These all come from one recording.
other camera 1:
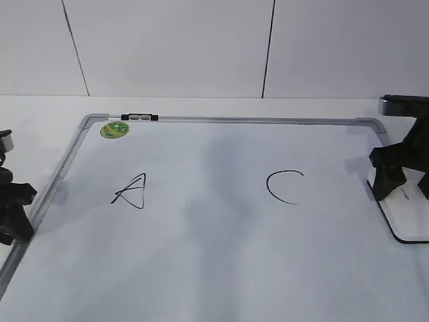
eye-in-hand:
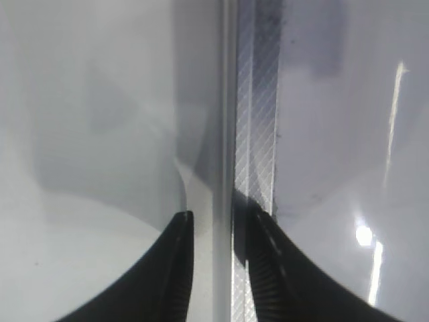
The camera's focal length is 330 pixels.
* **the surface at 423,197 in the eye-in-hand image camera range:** 13cm
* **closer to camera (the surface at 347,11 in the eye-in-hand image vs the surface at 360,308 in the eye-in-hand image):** the surface at 360,308 in the eye-in-hand image
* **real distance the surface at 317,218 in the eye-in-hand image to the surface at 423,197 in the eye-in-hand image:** 4cm
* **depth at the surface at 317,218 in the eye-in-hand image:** 12cm
